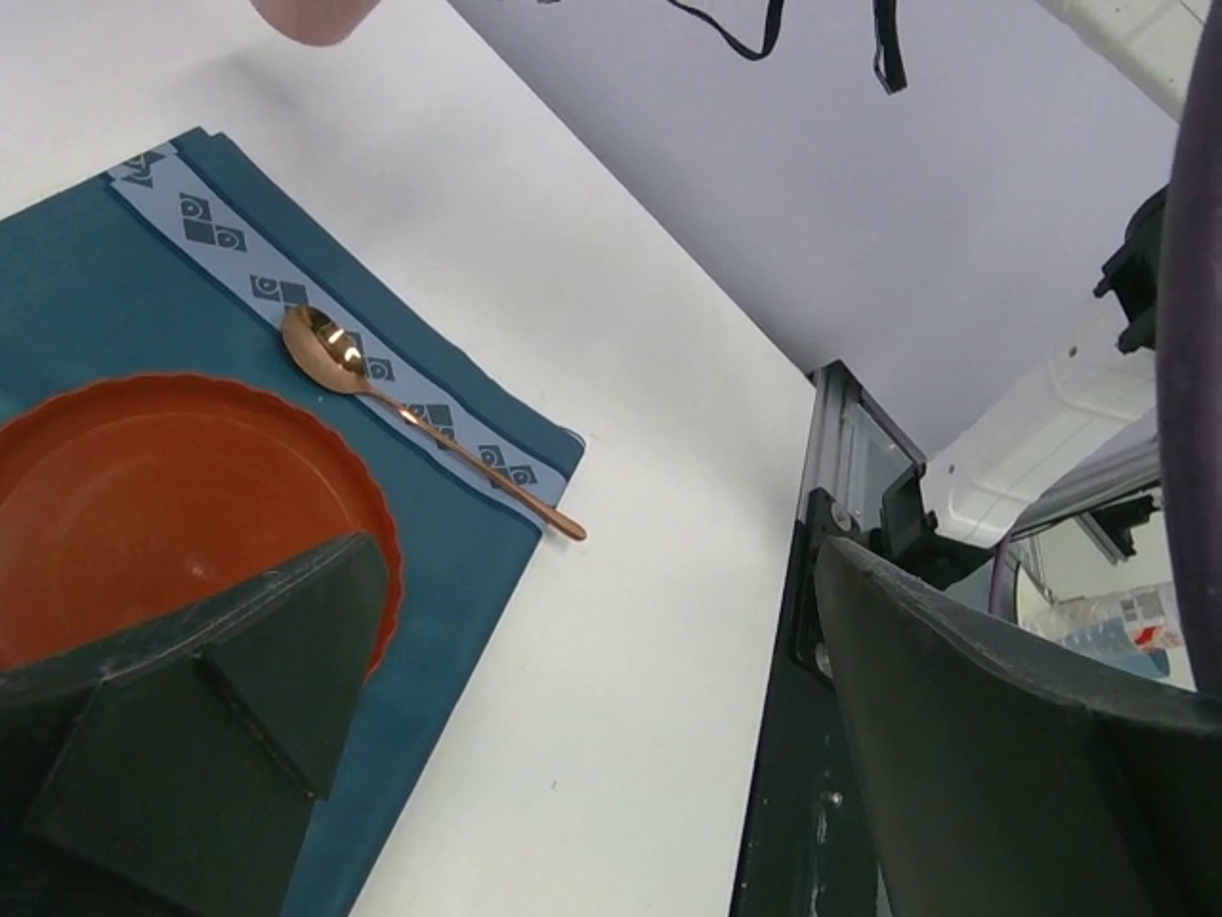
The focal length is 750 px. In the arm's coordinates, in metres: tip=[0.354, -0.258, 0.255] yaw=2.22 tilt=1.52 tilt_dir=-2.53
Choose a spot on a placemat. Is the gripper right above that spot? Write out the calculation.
Placemat: at (107, 295)
Spot straight below the gripper: (229, 765)
Offset right in the picture ≈ -0.118 m
Offset up in the picture ≈ 0.194 m
Picture right, in the arm's axes = (cos(yaw), sin(yaw)) = (cos(2.22), sin(2.22)) = (-0.605, 0.797)
Picture up, in the arm's axes = (-sin(yaw), cos(yaw)) = (-0.797, -0.605)
Move = offset right * picture right + offset up * picture up = -0.118 * (-0.605, 0.797) + 0.194 * (-0.797, -0.605) = (-0.083, -0.211) m
Goal = tip + move = (0.354, -0.258) + (-0.083, -0.211) = (0.271, -0.469) m
Distance to move = sqrt((-0.083)^2 + (-0.211)^2) = 0.227 m
Lined up (within 0.02 m)? 0.227 >= 0.02, so no
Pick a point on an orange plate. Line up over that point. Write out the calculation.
Orange plate: at (155, 488)
Spot straight below the gripper: (229, 765)
Offset right in the picture ≈ -0.066 m
Offset up in the picture ≈ 0.105 m
Picture right, in the arm's axes = (cos(yaw), sin(yaw)) = (cos(2.22), sin(2.22)) = (-0.605, 0.797)
Picture up, in the arm's axes = (-sin(yaw), cos(yaw)) = (-0.797, -0.605)
Move = offset right * picture right + offset up * picture up = -0.066 * (-0.605, 0.797) + 0.105 * (-0.797, -0.605) = (-0.044, -0.116) m
Goal = tip + move = (0.354, -0.258) + (-0.044, -0.116) = (0.310, -0.374) m
Distance to move = sqrt((-0.044)^2 + (-0.116)^2) = 0.124 m
Already lined up (within 0.02 m)? 0.124 >= 0.02, so no
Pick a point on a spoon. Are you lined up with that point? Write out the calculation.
Spoon: at (319, 344)
Spot straight below the gripper: (229, 765)
Offset right in the picture ≈ -0.023 m (measured parallel to the ground, though from here the point appears right of the landing spot)
Offset up in the picture ≈ 0.207 m
Picture right, in the arm's axes = (cos(yaw), sin(yaw)) = (cos(2.22), sin(2.22)) = (-0.605, 0.797)
Picture up, in the arm's axes = (-sin(yaw), cos(yaw)) = (-0.797, -0.605)
Move = offset right * picture right + offset up * picture up = -0.023 * (-0.605, 0.797) + 0.207 * (-0.797, -0.605) = (-0.151, -0.144) m
Goal = tip + move = (0.354, -0.258) + (-0.151, -0.144) = (0.203, -0.402) m
Distance to move = sqrt((-0.151)^2 + (-0.144)^2) = 0.209 m
Lined up (within 0.02 m)? 0.209 >= 0.02, so no
